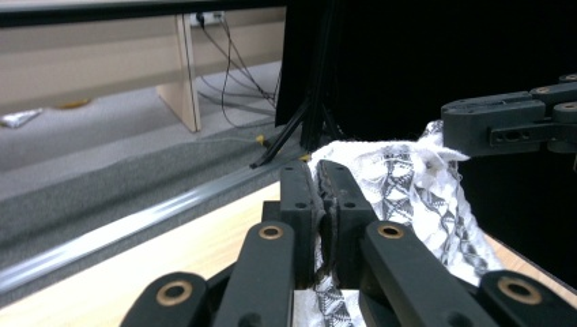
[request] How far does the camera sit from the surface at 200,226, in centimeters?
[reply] around 44.2 cm
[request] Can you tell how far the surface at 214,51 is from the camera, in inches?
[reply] around 61.2 in
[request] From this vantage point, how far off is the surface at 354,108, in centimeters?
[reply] around 138.0 cm
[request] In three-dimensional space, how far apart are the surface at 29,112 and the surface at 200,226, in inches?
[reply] around 73.5 in
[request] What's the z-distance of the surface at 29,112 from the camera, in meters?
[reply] around 1.673 m
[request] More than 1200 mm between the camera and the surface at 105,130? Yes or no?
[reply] yes
